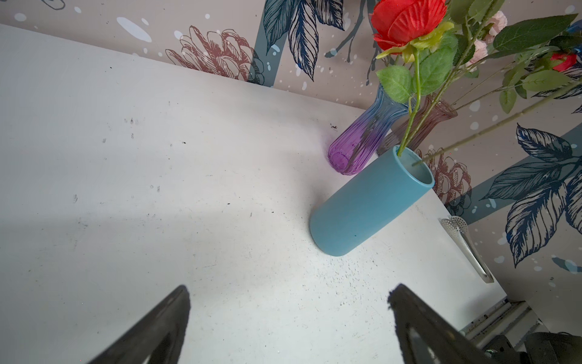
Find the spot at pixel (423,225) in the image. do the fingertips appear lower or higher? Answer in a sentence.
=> The fingertips are lower in the image.
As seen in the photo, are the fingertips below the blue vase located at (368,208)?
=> Yes.
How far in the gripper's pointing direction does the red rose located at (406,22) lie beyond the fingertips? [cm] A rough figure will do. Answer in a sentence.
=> Measured along the approach axis, the fingertips are short of the red rose located at (406,22) by 20 cm.
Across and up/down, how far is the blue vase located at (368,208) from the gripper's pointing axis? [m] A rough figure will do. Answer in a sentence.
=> To center the blue vase located at (368,208) on the tool axis, the gripper moves 0.12 m to the right and 0.09 m down.
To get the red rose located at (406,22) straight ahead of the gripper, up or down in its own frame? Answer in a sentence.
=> For pointing at the red rose located at (406,22), the required vertical shift in the gripper frame is up.
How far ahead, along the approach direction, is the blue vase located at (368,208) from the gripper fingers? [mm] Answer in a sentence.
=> The gripper's remaining advance to be level with the blue vase located at (368,208) is 189 mm.
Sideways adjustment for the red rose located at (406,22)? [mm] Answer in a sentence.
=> With respect to the gripper tips, the lateral displacement of the red rose located at (406,22) is 125 mm to the right.
